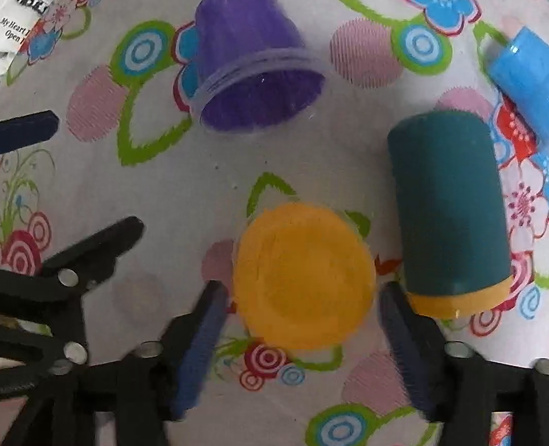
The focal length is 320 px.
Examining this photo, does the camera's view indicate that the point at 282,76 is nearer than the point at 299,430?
Yes

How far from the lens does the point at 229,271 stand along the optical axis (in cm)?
19.6

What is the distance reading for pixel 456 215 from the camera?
138 mm

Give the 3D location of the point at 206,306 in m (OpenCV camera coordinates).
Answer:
(-0.023, 0.027, 0.100)

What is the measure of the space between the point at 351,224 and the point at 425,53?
0.137 meters

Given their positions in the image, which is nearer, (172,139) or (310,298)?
(310,298)

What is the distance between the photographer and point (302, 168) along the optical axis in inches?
7.57

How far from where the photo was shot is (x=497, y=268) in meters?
0.133

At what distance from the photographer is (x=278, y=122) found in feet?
0.619

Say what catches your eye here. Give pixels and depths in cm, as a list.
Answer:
- blue cup [546, 87]: 13.3 cm
- orange cup [303, 276]: 11.2 cm
- dark teal cup [451, 215]: 13.9 cm

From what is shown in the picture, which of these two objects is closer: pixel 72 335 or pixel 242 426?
pixel 72 335

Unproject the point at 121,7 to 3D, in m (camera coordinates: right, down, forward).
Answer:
(-0.133, -0.175, 0.194)

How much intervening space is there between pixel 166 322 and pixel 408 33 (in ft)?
0.878

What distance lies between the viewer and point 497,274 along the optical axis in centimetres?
13.2

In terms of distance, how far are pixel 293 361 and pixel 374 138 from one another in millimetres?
155

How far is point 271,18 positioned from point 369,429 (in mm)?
278

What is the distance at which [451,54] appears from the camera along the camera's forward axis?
184mm

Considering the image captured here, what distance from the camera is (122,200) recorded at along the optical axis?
19.8cm
